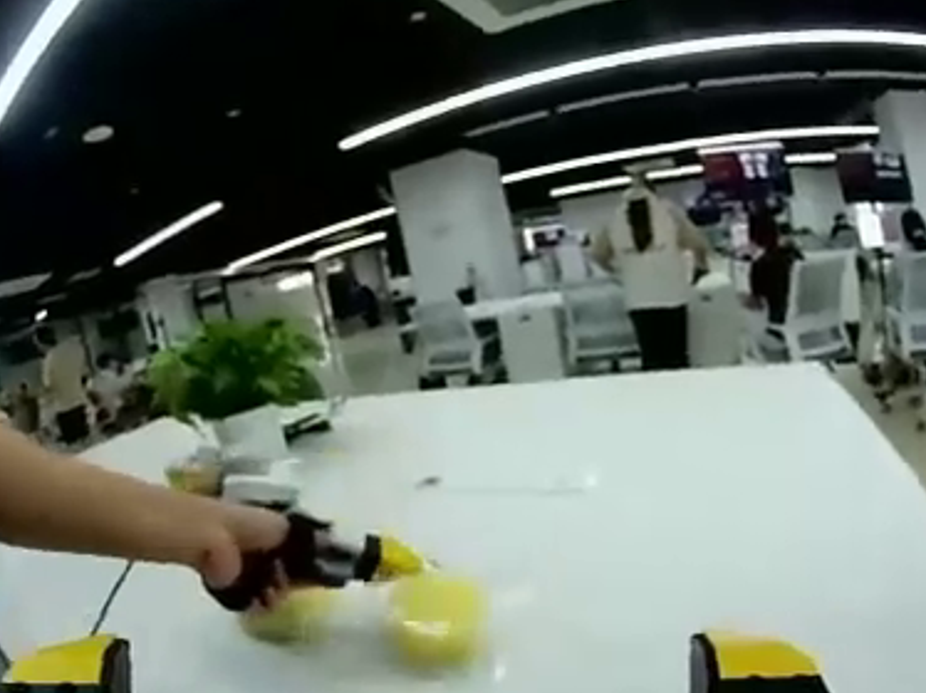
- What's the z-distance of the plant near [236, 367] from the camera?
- 38.3 inches
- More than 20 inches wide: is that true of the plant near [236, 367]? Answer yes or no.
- No
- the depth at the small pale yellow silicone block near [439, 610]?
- 16.3 inches
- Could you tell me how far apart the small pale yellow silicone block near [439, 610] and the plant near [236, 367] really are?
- 28.0 inches
